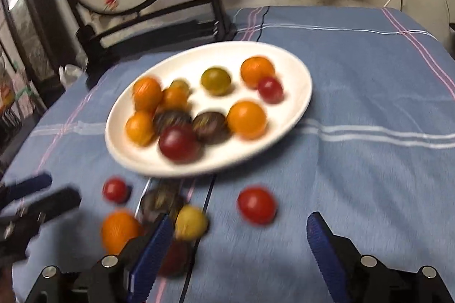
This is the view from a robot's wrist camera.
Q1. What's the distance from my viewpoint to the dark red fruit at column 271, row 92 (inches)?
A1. About 9.7 in

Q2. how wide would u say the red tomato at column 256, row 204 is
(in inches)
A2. About 1.2 in

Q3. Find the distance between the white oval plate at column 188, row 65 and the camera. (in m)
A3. About 0.342 m

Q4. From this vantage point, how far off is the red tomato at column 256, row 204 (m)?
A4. About 0.164 m

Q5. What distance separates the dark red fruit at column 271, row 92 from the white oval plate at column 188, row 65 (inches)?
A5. About 6.7 in

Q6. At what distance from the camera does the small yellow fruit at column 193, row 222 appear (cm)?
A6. About 16.8 cm

